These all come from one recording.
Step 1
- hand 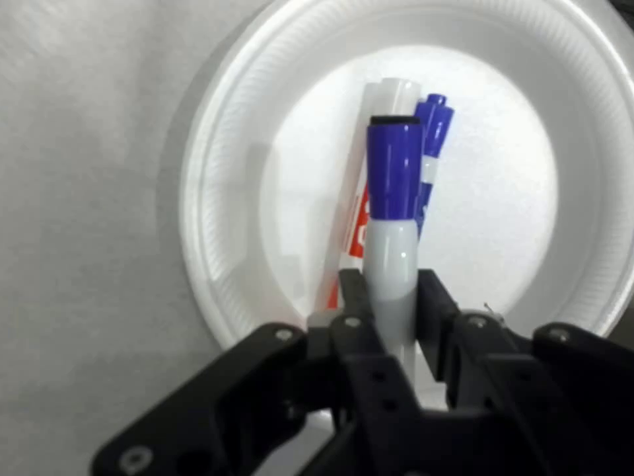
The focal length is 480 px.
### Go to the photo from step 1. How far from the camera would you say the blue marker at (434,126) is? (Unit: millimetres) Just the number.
229

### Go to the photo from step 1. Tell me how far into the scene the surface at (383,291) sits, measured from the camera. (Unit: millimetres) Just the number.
159

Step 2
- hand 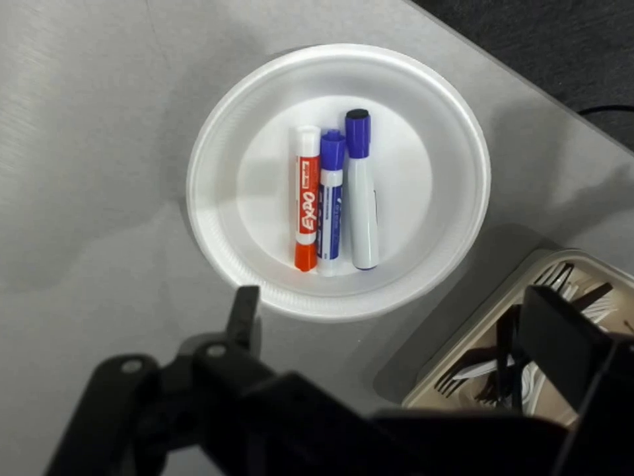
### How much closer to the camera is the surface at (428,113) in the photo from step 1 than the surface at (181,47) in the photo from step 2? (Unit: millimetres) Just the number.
96

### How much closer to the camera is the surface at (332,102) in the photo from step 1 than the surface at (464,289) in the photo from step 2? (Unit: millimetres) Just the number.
219

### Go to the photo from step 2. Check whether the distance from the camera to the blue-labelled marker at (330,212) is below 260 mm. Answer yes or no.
No

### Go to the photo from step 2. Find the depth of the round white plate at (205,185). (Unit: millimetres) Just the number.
351

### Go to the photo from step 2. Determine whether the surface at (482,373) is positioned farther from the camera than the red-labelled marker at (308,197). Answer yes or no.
Yes

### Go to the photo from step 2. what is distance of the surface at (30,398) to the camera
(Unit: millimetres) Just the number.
493

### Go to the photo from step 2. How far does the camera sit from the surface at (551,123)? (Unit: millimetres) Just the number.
366

